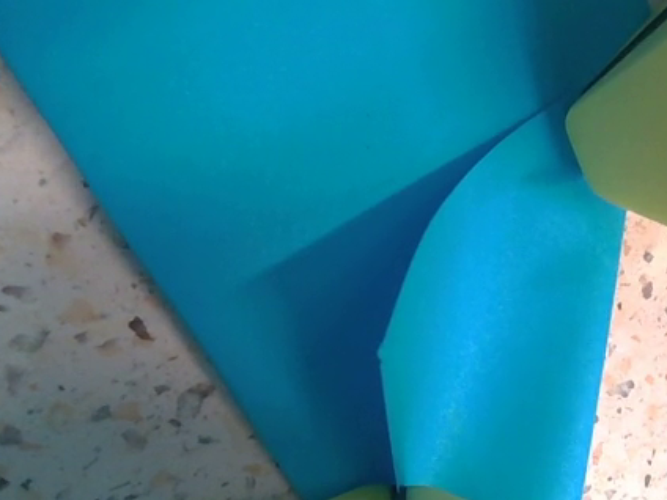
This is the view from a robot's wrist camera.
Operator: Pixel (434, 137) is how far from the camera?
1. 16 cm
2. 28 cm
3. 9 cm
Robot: 3.
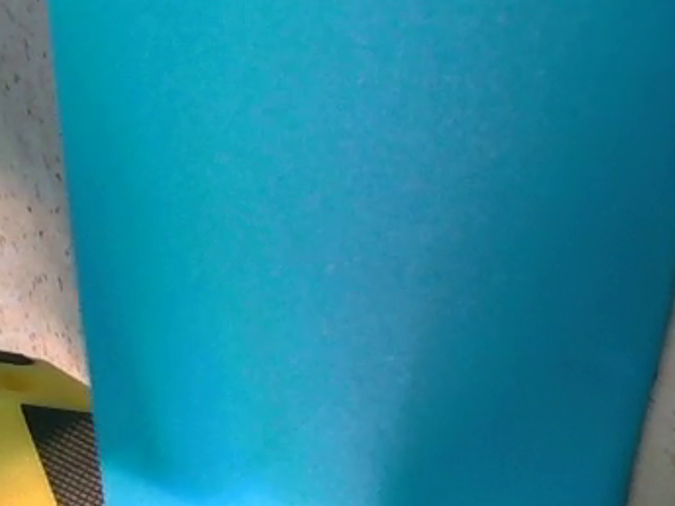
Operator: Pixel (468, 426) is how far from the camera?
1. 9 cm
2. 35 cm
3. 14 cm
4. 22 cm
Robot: 1.
